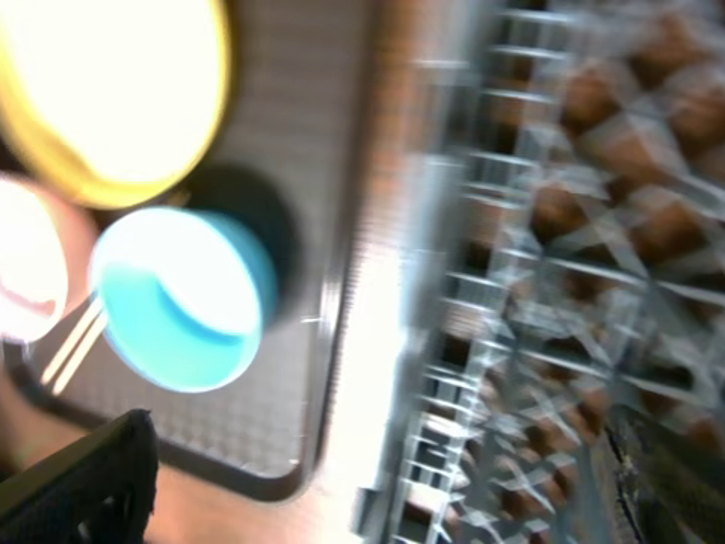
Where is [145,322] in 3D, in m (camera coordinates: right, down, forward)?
(-0.152, 0.035, 0.344)

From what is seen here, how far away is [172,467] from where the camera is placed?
0.416 metres

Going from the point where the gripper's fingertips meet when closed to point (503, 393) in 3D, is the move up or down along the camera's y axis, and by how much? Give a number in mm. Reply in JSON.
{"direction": "down", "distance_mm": 39}

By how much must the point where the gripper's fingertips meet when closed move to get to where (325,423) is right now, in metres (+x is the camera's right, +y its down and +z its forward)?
(-0.028, 0.076, 0.262)

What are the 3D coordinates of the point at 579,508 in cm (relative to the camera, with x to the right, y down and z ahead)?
(13.3, 14.5, 29.8)

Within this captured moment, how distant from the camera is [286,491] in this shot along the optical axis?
380mm

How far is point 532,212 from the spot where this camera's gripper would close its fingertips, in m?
0.200

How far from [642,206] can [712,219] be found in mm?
31

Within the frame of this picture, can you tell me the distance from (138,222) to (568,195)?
250 millimetres

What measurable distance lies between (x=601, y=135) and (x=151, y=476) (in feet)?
0.789

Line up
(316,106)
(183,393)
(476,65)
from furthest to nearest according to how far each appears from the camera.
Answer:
(183,393), (316,106), (476,65)

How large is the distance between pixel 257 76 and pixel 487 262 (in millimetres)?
174

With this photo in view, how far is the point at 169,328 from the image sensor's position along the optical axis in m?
0.353

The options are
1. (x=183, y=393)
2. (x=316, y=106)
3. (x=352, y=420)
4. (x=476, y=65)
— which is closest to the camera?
(x=476, y=65)

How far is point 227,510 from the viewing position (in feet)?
1.378

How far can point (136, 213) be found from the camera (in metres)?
0.294

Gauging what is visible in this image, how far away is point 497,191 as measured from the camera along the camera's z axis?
26.1cm

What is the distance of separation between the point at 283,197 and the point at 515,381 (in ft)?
0.595

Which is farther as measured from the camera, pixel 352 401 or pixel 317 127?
pixel 352 401

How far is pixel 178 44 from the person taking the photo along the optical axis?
11.74 inches

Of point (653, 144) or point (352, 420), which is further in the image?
point (352, 420)

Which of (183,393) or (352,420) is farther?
(183,393)

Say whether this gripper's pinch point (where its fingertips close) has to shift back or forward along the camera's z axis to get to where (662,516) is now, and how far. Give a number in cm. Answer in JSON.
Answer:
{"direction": "back", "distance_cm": 1.7}

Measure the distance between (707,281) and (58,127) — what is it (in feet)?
1.369

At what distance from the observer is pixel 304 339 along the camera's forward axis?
339mm

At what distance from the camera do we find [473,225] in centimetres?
27.7

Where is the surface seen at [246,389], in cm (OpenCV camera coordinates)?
(-8.7, 8.8, 37.0)
